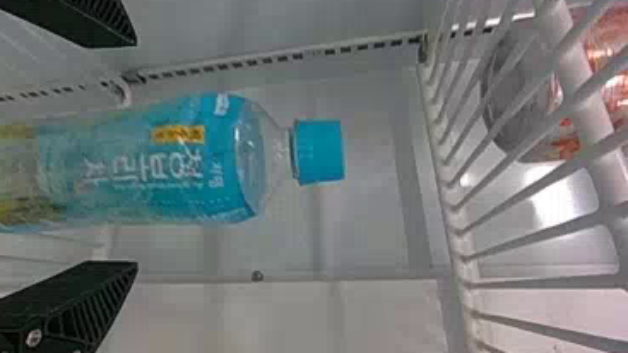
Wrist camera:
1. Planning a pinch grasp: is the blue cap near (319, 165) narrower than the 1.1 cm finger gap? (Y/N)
N
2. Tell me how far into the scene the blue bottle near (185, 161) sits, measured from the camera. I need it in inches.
It's 6.4 in away.
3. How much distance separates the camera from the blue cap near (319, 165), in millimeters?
I'd estimate 168 mm.
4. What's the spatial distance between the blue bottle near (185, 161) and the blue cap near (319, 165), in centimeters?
Around 5.9 cm, point to point.
